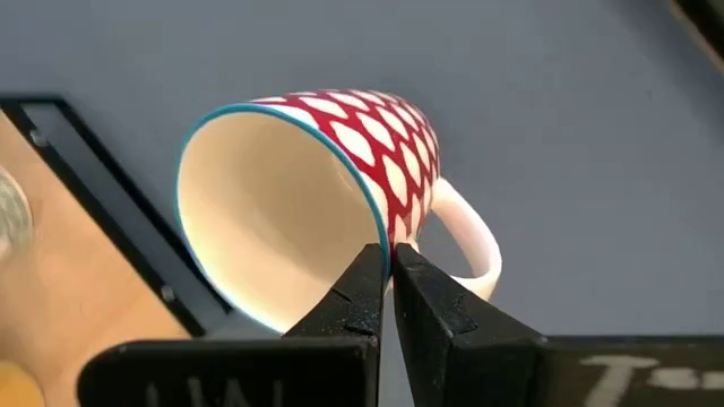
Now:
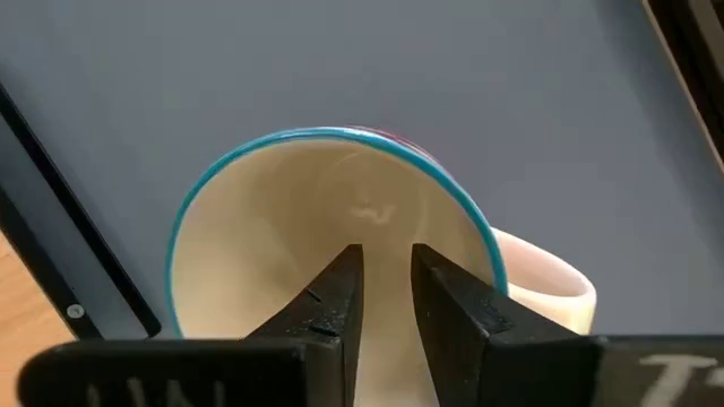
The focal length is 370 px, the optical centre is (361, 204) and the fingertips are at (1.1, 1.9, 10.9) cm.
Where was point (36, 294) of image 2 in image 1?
[134, 279]
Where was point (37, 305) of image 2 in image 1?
[137, 291]
